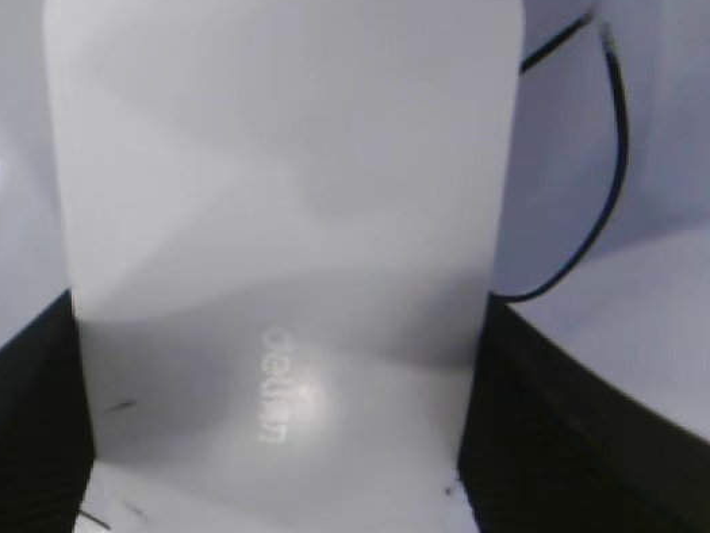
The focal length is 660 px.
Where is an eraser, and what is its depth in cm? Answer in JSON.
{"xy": [286, 153], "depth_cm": 8.8}
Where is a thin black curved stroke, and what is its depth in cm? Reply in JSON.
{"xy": [622, 153], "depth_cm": 11.4}
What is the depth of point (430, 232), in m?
0.09
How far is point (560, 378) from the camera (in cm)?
8.3
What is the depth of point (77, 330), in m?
0.10
